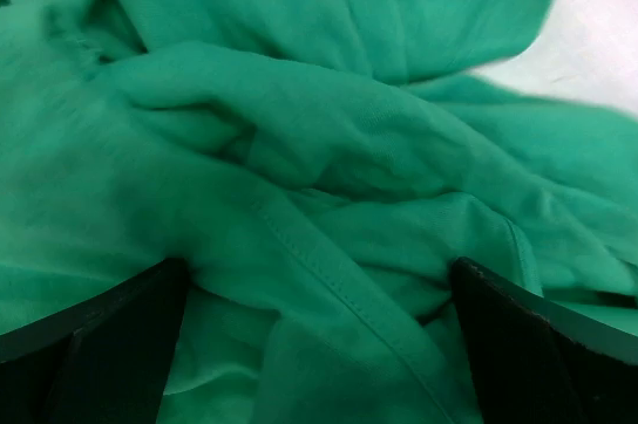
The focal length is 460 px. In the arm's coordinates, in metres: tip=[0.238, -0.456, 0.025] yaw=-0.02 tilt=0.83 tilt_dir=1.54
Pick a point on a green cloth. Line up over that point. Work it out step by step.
Green cloth: at (242, 102)
Spot straight below the gripper: (315, 270)
Offset right in the picture ≈ -0.018 m
Offset up in the picture ≈ 0.049 m
Picture right, in the arm's axes = (cos(yaw), sin(yaw)) = (cos(-0.02), sin(-0.02)) = (1.000, -0.020)
Picture up, in the arm's axes = (-sin(yaw), cos(yaw)) = (0.020, 1.000)
Move = offset right × picture right + offset up × picture up = -0.018 × (1.000, -0.020) + 0.049 × (0.020, 1.000) = (-0.017, 0.049) m
Target = tip + move = (0.238, -0.456) + (-0.017, 0.049) = (0.221, -0.407) m
Distance to move = √((-0.017)² + 0.049²) = 0.052 m
Lined up already (within 0.02 m)? 0.052 ≥ 0.02, so no
